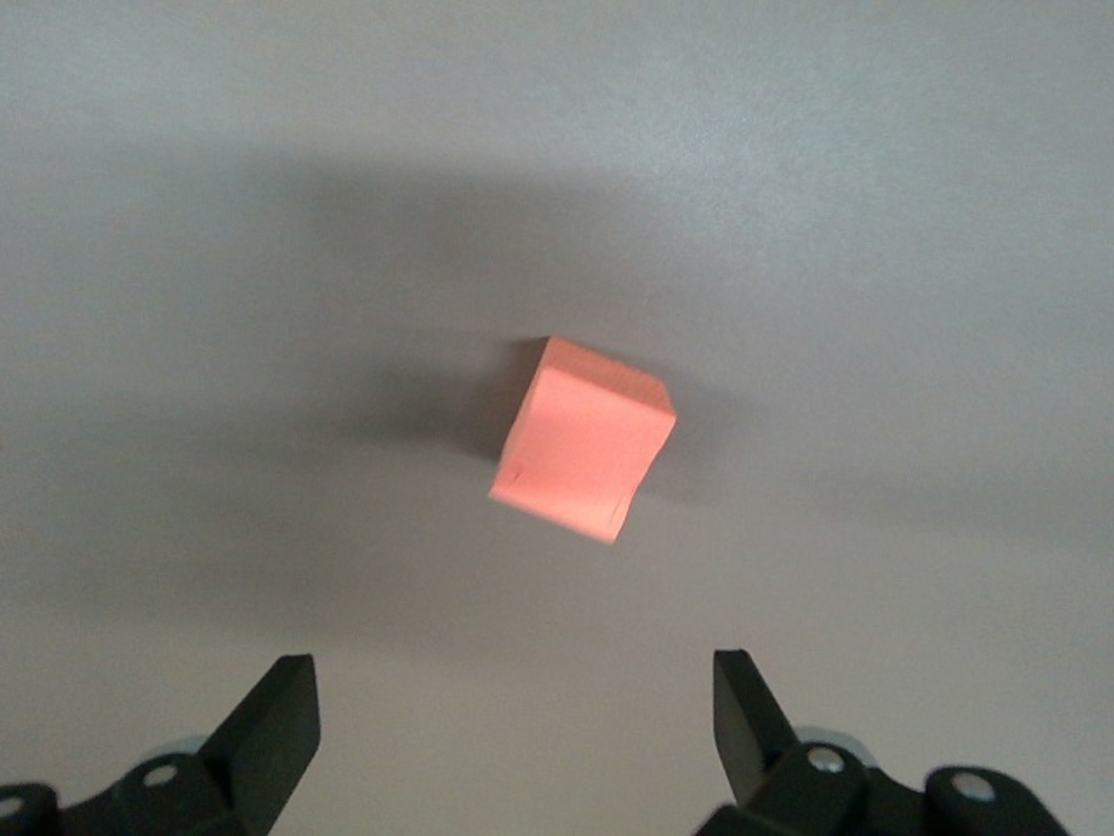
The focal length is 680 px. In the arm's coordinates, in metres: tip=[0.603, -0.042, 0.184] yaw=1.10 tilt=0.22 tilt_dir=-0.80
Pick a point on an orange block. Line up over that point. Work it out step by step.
Orange block: pixel (583, 441)
Where the gripper would land: (554, 461)
Gap right in the picture ≈ 0.013 m
Gap up in the picture ≈ 0.010 m
Picture right, in the arm's axes = (cos(yaw), sin(yaw)) = (cos(1.10), sin(1.10)) = (0.454, 0.891)
Picture up, in the arm's axes = (-sin(yaw), cos(yaw)) = (-0.891, 0.454)
Move = gap right × picture right + gap up × picture up = 0.013 × (0.454, 0.891) + 0.010 × (-0.891, 0.454) = (-0.003, 0.016) m
Target = tip + move = (0.603, -0.042) + (-0.003, 0.016) = (0.600, -0.026) m
Distance to move = √((-0.003)² + 0.016²) = 0.016 m
Already lined up (within 0.02 m)? 0.016 < 0.02, so yes
